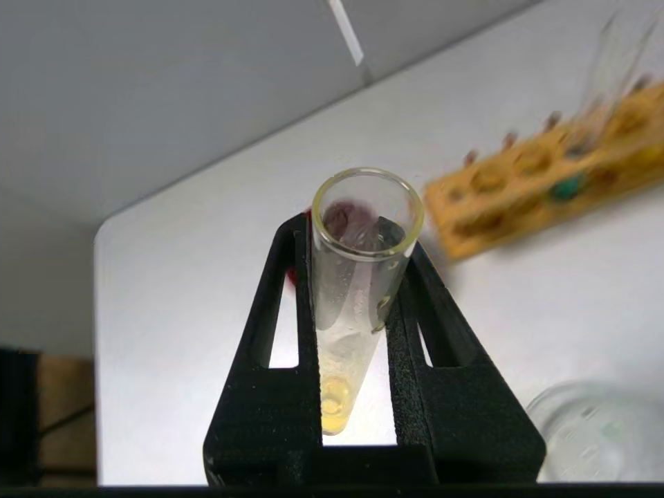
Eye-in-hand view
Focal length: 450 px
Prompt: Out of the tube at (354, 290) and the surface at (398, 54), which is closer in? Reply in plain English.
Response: The closer one is the tube at (354, 290).

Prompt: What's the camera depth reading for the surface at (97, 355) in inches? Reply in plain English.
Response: I'd say 19.8 inches.

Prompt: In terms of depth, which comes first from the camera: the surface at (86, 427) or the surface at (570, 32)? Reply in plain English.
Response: The surface at (570, 32), by the look of it.

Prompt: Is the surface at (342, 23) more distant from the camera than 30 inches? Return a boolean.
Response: false

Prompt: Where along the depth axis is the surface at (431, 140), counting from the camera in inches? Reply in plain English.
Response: The depth is 17.3 inches.

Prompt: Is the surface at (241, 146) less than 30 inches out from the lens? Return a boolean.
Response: true

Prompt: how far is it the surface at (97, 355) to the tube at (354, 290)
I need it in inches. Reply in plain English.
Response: Straight line: 19.7 inches.

